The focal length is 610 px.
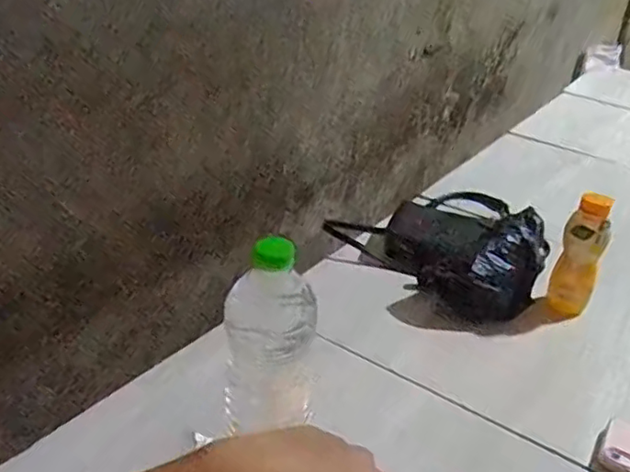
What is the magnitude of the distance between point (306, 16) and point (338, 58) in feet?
0.601

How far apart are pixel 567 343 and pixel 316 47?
0.830m

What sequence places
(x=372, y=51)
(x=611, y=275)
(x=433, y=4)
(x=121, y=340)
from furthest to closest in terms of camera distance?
(x=433, y=4) > (x=372, y=51) > (x=121, y=340) > (x=611, y=275)

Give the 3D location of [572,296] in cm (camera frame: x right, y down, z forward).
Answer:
(36.9, 8.6, 88.0)

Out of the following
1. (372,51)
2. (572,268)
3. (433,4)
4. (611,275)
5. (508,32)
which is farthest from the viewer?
(508,32)

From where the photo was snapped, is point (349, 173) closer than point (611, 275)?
No

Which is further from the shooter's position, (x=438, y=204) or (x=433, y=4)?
(x=433, y=4)

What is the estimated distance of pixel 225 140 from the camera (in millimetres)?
1239

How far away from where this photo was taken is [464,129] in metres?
2.344

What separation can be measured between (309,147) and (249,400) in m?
1.028

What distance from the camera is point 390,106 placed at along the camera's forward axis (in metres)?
1.734

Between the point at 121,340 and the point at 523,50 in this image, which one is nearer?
the point at 121,340

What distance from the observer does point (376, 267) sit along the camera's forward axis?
968 mm

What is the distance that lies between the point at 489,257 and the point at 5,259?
678 millimetres

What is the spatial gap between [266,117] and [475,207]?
469 mm

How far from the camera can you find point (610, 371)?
79.2 cm

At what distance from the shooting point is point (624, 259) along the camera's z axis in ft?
3.502

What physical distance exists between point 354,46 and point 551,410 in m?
1.015

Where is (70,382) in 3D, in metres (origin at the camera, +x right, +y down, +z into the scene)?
(-0.430, 0.257, 1.080)

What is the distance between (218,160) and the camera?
4.062 feet

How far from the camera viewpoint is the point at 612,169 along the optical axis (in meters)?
1.399

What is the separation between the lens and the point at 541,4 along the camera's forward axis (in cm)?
256.3

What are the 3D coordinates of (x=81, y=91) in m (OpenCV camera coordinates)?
(-0.335, -0.207, 0.881)
